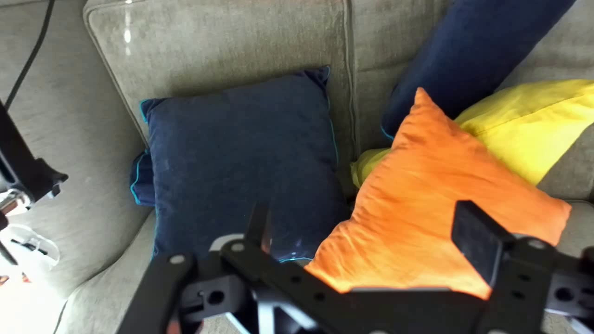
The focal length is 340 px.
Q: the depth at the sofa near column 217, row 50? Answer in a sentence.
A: The distance between the lens and the sofa near column 217, row 50 is 73.9 centimetres.
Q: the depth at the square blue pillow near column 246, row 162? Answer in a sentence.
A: The distance between the lens and the square blue pillow near column 246, row 162 is 63.3 centimetres.
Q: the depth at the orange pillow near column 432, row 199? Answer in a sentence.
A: The distance between the lens and the orange pillow near column 432, row 199 is 49.2 centimetres.
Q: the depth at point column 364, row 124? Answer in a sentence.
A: The distance between the lens and point column 364, row 124 is 82.4 centimetres.
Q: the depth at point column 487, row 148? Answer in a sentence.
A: The distance between the lens and point column 487, row 148 is 55.5 centimetres.
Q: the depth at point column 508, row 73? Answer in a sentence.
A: The distance between the lens and point column 508, row 73 is 61.2 centimetres.
